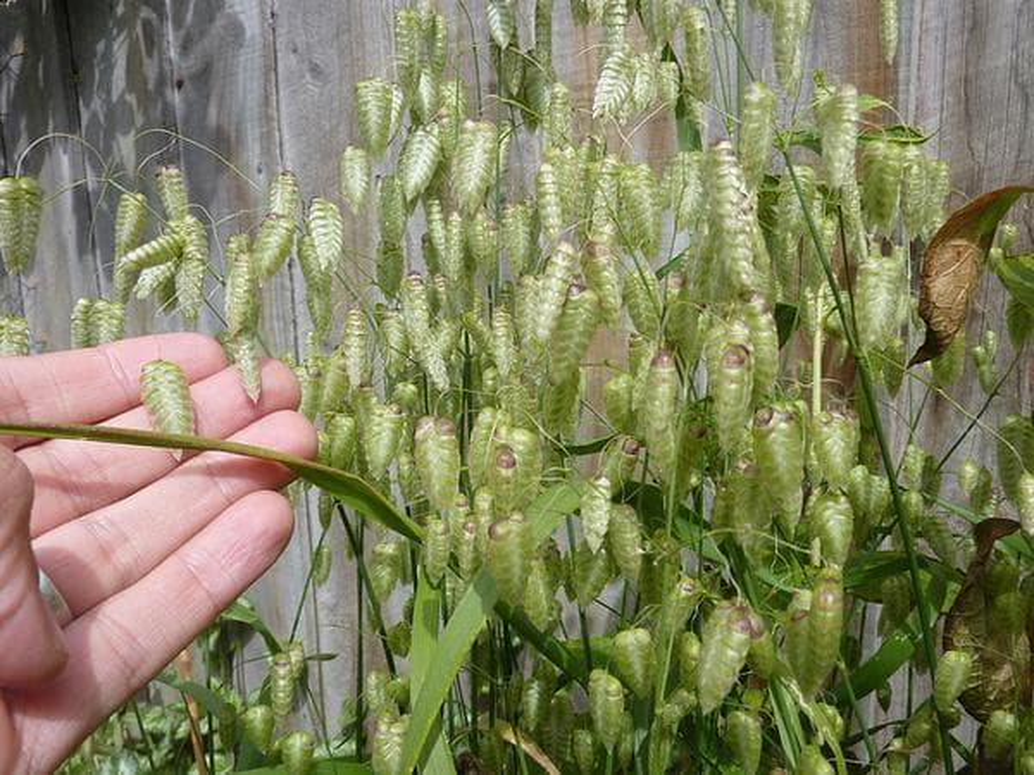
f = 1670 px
The camera depth at the papery seed pod at [660, 414] is 338mm.
The camera depth at the brown wilted leaf at [957, 267] is 394mm.
The camera sees the spot at pixel [7, 639] at a depth of 338mm.
